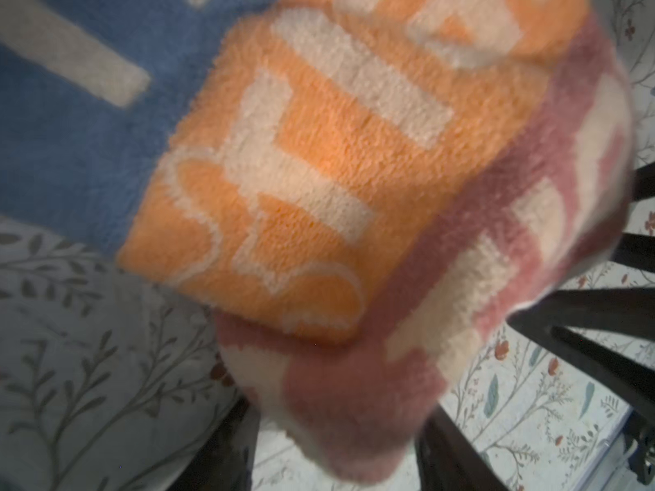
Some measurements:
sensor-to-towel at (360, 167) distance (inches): 2.6
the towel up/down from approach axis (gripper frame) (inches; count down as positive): -2.9
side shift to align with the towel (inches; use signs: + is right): 0.3
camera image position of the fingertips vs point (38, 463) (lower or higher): higher
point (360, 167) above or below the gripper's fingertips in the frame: above
